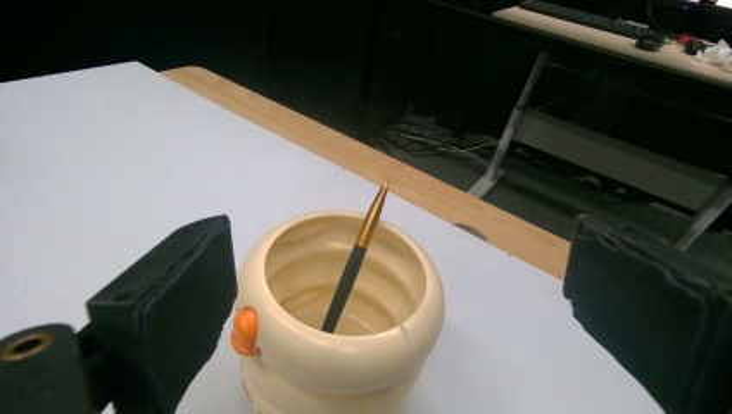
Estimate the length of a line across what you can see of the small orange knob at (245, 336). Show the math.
Actual size ≈ 2.1 cm
Edge pixels: (245, 307), (245, 356)
Size in pixels = 356 - 307 = 49 px
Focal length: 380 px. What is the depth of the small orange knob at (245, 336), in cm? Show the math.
Depth = focal length × actual size / size in pixels = 380 × 2.1 / 49 = 16.3 cm
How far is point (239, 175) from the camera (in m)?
0.38
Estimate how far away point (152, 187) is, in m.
0.34
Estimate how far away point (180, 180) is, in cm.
35.6
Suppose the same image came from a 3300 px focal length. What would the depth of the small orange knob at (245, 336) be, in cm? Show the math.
Depth = focal length × actual size / size in pixels = 3300 × 2.1 / 49 = 141.4 cm
